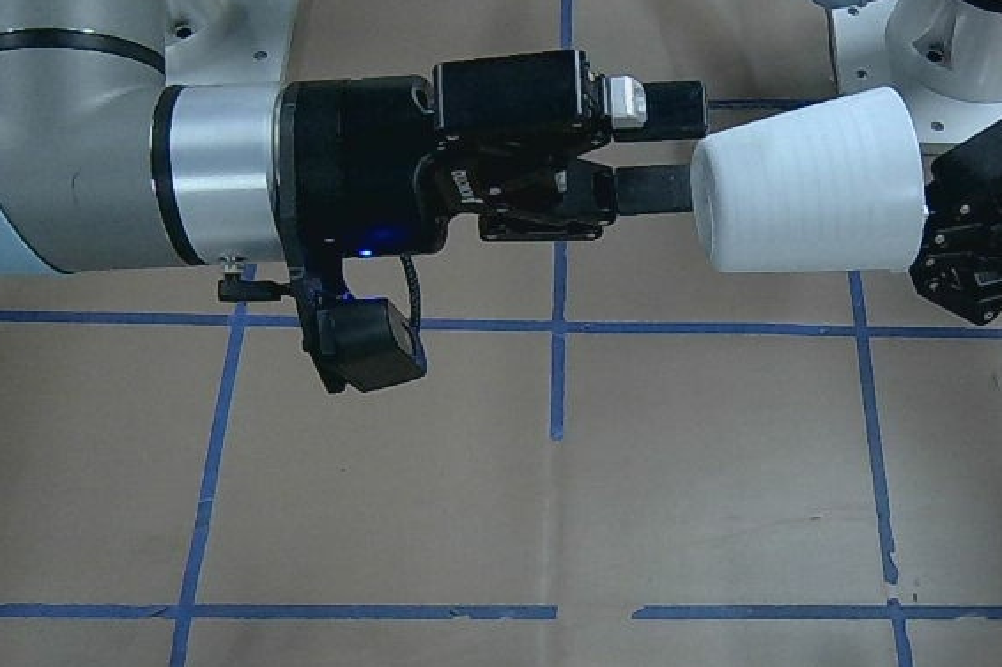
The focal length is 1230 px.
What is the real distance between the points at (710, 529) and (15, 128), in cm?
53.1
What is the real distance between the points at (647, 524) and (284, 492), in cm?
26.4
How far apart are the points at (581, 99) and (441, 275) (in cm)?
54.7
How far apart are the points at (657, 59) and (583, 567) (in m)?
0.499
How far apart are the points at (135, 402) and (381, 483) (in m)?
0.198
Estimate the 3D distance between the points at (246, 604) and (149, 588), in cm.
6.8
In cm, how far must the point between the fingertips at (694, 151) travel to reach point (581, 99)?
8.4
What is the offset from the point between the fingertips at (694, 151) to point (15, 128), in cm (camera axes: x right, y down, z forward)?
-27.4, 0.0, -3.9
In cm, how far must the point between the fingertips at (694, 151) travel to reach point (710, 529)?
40.5
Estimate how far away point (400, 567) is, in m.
0.865
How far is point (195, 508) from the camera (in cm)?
88.2
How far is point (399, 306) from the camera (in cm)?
97.7
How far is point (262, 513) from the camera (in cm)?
88.1
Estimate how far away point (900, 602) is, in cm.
86.8
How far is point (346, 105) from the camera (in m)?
0.500
